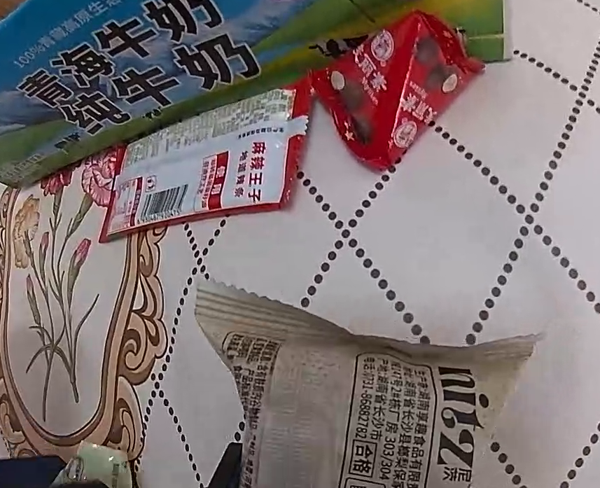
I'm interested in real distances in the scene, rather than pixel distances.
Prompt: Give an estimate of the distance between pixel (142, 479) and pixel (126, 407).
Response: 3.8 cm

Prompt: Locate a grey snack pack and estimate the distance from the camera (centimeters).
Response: (363, 469), 7.6 cm

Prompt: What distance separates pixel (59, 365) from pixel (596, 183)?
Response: 29.1 cm

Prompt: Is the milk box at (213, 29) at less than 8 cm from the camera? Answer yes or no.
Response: no

